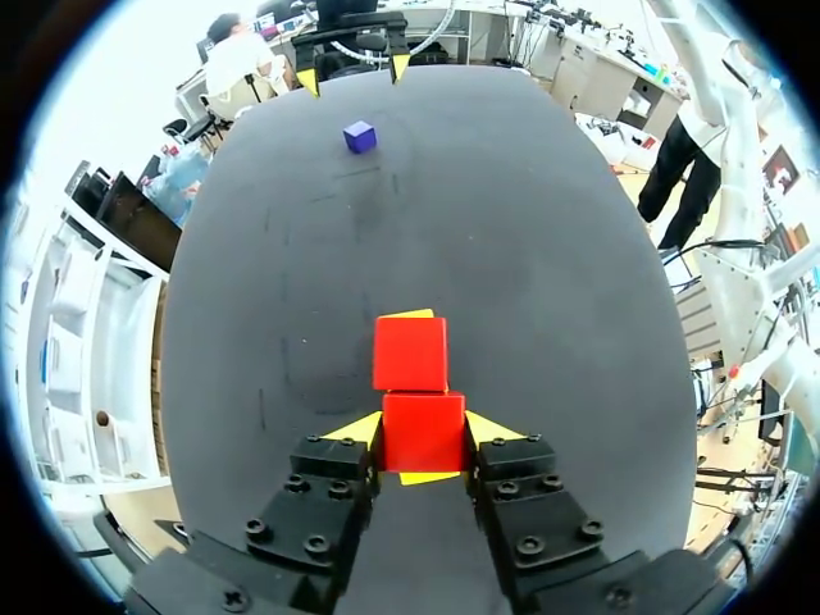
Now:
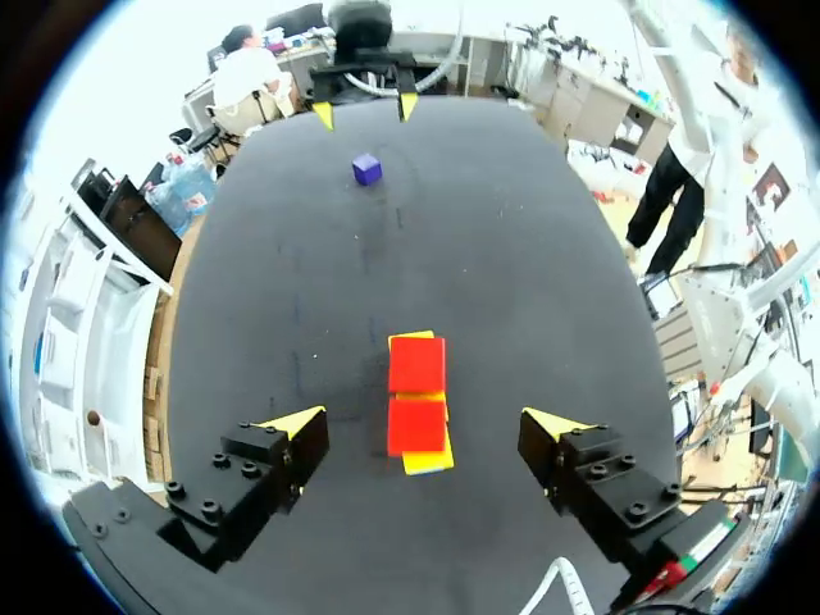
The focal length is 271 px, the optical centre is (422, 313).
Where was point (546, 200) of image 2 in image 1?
[556, 165]
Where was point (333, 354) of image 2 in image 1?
[324, 337]
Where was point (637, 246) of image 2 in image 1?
[648, 220]
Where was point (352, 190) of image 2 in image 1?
[345, 158]
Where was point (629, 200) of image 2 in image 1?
[638, 173]
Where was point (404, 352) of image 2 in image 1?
[395, 336]
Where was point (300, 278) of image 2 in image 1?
[288, 255]
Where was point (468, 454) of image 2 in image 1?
hidden
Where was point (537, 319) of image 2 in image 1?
[551, 294]
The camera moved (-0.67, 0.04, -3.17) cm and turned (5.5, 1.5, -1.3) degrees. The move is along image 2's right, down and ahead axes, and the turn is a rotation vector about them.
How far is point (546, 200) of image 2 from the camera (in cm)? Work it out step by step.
Match in image 1: (556, 165)
Lens distortion: too large to triangulate
Depth ≈ 36.0 cm
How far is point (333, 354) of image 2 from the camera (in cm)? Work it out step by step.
Match in image 1: (324, 337)
Lens distortion: small
Without the rotation = (324, 337) rotated by (-5.5, -1.5, 1.3) degrees = (314, 362)
Parallax in x = 314 − 333 = -19 px
Pixels from centre = 314 − 422 = -108 px
Depth = (focal length × move right − pixels from centre × move ahead) ÷ parallax = (271 × (-0.67) − (-108) × (-3.17)) ÷ (-19) = (-181.57 − 342.36) ÷ (-19) = -523.93 ÷ (-19) = 27.6 cm
